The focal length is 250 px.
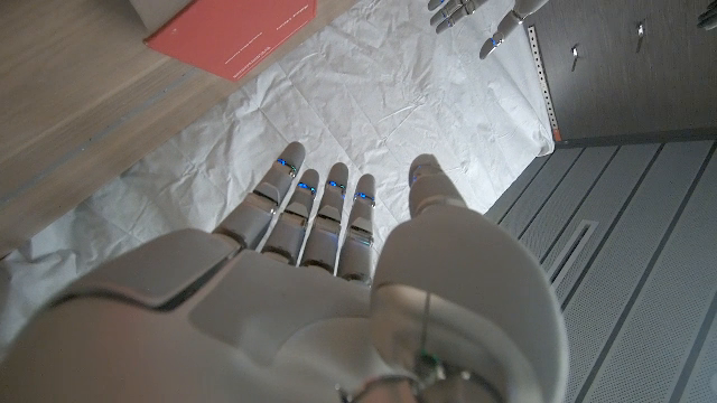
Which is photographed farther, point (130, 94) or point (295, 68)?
point (295, 68)

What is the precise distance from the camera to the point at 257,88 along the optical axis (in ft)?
2.075

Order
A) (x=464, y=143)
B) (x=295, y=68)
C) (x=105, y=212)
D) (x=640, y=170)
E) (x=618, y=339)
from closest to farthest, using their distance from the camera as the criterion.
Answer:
(x=105, y=212), (x=295, y=68), (x=464, y=143), (x=618, y=339), (x=640, y=170)

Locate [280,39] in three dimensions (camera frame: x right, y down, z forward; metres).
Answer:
(-0.107, -0.227, 0.363)

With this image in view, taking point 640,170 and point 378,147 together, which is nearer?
point 378,147

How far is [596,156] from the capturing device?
6.037ft

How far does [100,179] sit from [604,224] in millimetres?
2216

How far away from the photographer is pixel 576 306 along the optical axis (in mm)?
1314

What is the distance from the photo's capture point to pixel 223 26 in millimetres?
221

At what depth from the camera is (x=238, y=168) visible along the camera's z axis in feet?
2.065

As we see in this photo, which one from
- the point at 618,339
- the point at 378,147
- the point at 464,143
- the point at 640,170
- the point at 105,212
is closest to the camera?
the point at 105,212

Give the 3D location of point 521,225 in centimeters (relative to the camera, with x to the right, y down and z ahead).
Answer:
(122.1, 12.2, 180.7)

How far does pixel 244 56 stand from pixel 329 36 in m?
0.466

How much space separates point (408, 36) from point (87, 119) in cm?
81.1

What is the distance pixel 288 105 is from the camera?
0.670 metres

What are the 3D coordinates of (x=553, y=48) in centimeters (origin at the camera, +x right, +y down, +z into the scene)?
(116.4, -85.4, 144.3)

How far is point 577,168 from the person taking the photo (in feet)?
6.121

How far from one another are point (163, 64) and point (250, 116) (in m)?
0.351

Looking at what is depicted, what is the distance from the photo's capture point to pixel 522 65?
3.363ft

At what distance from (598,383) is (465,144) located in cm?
115.9

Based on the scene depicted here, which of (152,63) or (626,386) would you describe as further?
(626,386)

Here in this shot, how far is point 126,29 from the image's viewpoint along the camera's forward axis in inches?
8.13

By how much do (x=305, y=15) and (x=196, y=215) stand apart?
480 millimetres
